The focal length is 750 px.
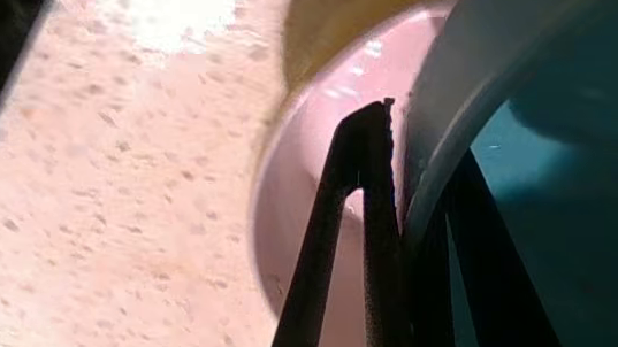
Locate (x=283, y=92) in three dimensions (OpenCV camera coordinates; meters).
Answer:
(-0.007, -0.023, 0.209)

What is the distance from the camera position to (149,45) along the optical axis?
200mm

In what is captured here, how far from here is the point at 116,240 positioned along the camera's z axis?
23.7 centimetres

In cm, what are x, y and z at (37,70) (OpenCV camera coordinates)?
(-7.3, -2.8, 20.3)

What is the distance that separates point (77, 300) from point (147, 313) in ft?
0.08

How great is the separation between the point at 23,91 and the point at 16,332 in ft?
0.31

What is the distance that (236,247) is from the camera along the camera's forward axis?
0.787 feet

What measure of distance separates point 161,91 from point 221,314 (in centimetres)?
8.6

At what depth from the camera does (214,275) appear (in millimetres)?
246

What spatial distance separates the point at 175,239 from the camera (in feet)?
0.78

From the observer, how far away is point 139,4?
193 mm

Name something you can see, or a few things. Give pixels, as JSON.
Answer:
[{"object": "pink bowl", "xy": [317, 133]}]

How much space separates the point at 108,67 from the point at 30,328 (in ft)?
0.35

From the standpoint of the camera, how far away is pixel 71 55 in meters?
0.20

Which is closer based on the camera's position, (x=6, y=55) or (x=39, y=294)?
(x=6, y=55)

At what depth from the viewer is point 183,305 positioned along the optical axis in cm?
25.3
